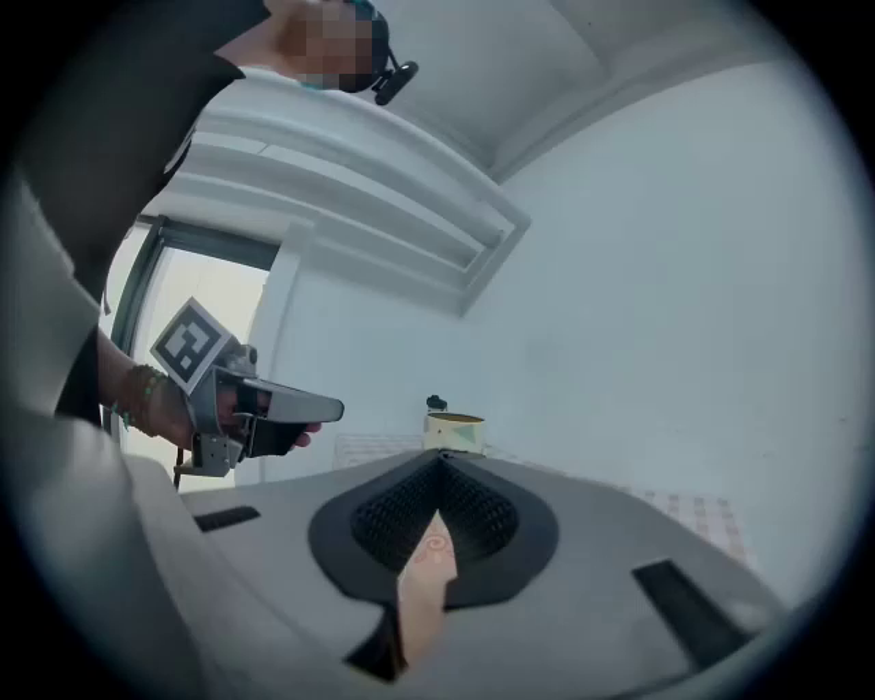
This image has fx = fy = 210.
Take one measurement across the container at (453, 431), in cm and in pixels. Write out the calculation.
Actual size ≈ 15.2 cm
Opposite edges: (426, 429), (483, 434)
Apparent size = sqrt((483 - 426)^2 + (434 - 429)^2) = 57 px
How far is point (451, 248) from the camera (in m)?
1.272
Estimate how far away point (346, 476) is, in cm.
7.0
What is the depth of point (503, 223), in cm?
111.6
